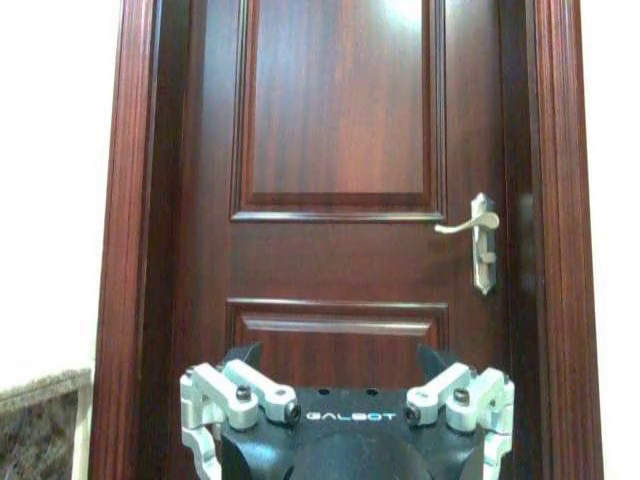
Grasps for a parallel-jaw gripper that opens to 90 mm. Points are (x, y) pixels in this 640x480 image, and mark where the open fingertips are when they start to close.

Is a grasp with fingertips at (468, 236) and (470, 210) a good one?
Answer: Yes

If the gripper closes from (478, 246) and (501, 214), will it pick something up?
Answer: No

